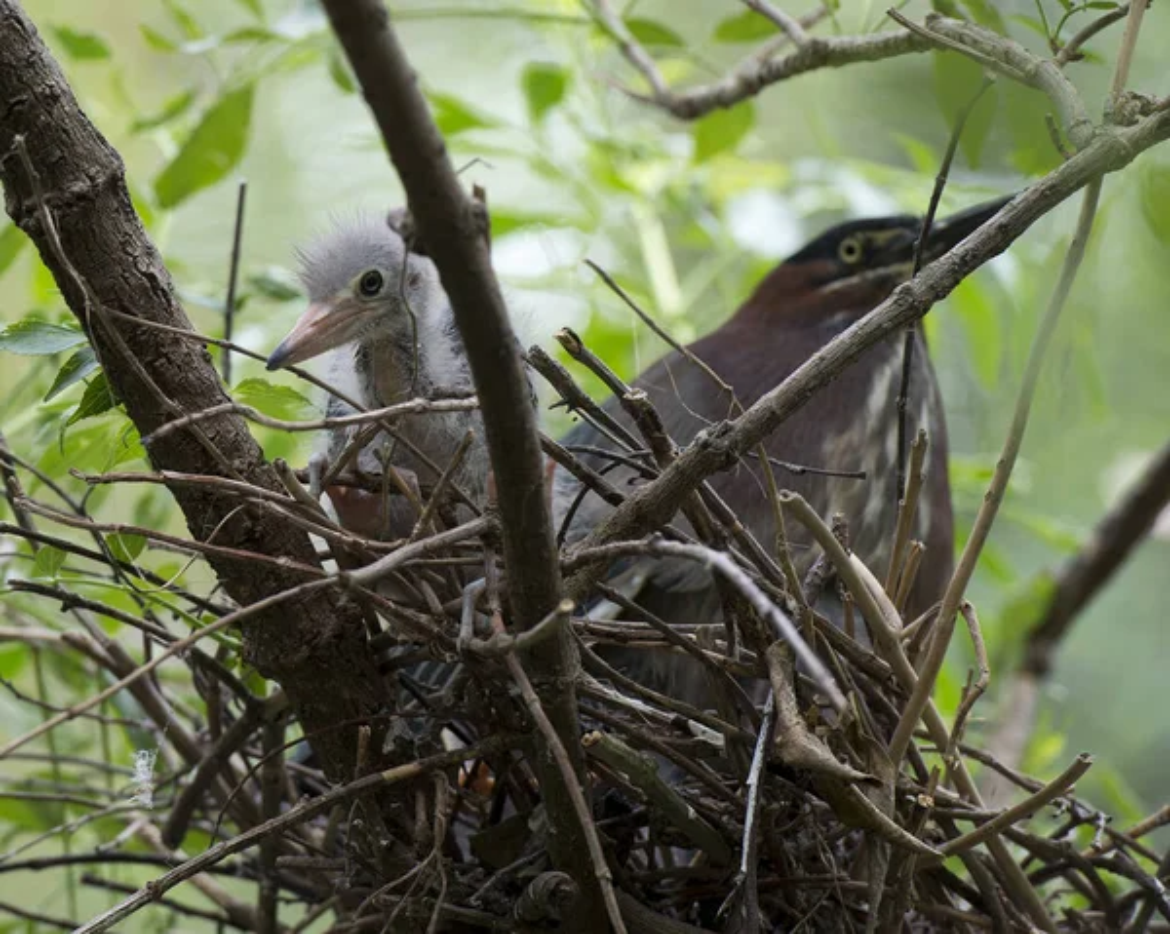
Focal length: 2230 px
real distance the green leaf at (207, 149) to the twig at (995, 484):
16.8 inches
range the baby heron chick at (385, 363) to the surface at (75, 285):
9.0 inches
the twig at (995, 484) distance to camera:
29.7 inches
est. distance the green heron at (804, 437) to the surface at (1022, 699):
11.4 inches
the surface at (363, 49) to the surface at (857, 470) dist:
19.2 inches
measured depth of the baby heron chick at (385, 363):
38.1 inches
the green leaf at (207, 149) depth (from camera):
39.8 inches
range to the green heron at (804, 437):
42.0 inches
